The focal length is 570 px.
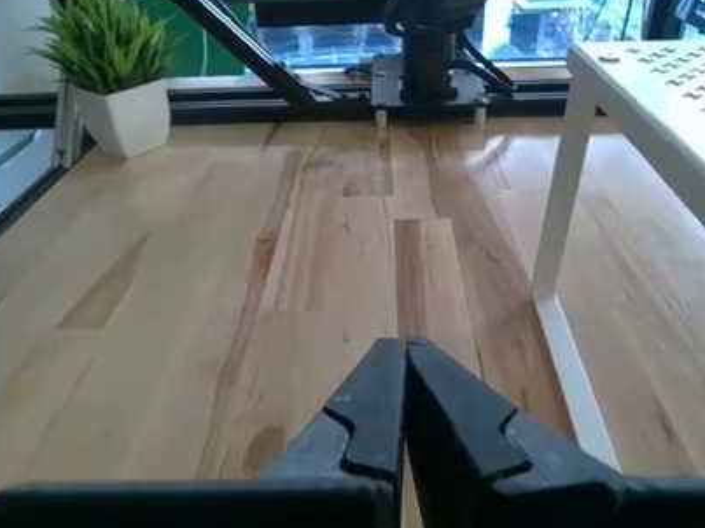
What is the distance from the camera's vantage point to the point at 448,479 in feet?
0.238

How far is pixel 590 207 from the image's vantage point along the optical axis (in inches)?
17.61

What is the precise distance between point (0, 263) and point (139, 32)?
24.4 centimetres

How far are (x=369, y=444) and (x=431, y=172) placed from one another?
18.27 inches

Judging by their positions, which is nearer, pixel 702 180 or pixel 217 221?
pixel 702 180

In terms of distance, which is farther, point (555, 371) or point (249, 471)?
point (555, 371)

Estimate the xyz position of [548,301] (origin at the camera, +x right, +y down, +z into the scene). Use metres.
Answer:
(0.122, 0.023, 0.353)

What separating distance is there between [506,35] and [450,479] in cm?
342.9

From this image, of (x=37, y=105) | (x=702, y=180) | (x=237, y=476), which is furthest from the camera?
(x=37, y=105)

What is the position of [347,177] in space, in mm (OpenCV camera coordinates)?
(-5, -78, 510)

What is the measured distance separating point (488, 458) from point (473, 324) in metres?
0.285

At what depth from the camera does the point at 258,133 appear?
60.6 cm

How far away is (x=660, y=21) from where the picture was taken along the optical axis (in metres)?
2.413

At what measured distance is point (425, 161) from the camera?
0.530 m

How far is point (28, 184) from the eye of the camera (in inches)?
21.43

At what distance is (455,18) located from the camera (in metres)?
0.549

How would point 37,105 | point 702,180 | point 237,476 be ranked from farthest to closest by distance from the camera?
point 37,105 → point 237,476 → point 702,180

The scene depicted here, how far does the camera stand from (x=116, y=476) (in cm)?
26.2

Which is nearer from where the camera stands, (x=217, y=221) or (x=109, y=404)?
(x=109, y=404)

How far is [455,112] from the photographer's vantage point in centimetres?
60.2

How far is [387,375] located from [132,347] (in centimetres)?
28.6

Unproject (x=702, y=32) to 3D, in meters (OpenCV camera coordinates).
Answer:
(1.726, -1.145, 2.766)

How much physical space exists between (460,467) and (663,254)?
0.382 meters
